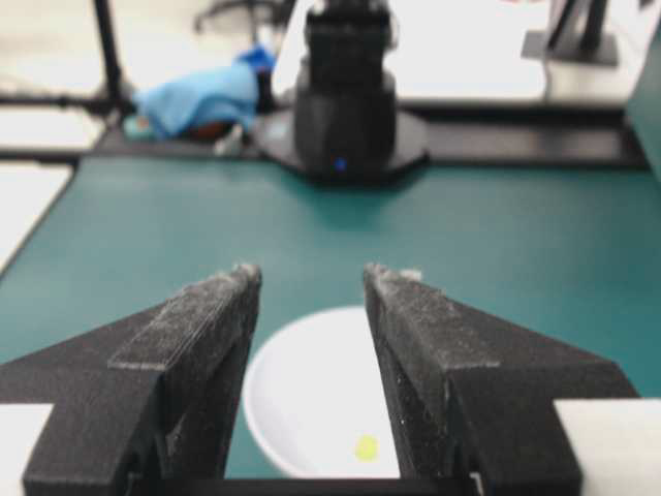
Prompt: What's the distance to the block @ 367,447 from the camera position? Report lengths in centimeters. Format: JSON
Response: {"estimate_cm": 42.9}

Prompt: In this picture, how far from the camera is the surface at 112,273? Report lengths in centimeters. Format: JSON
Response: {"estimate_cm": 61.4}

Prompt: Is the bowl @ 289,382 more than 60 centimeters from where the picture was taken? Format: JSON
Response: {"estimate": false}

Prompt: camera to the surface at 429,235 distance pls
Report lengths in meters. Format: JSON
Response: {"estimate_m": 0.682}

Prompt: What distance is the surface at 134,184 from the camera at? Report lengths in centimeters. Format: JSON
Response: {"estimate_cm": 75.4}

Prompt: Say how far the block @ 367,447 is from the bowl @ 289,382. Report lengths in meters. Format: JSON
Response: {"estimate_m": 0.066}

